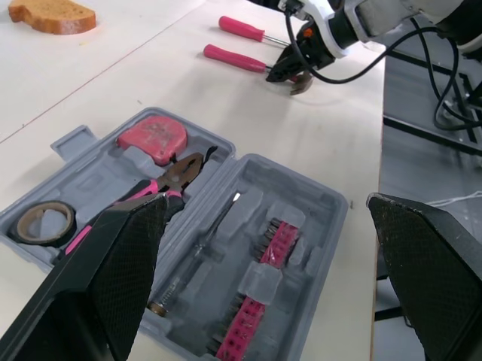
What's the grasp width for the dark tape roll? Tell me briefly.
I'd say 0.048 meters.
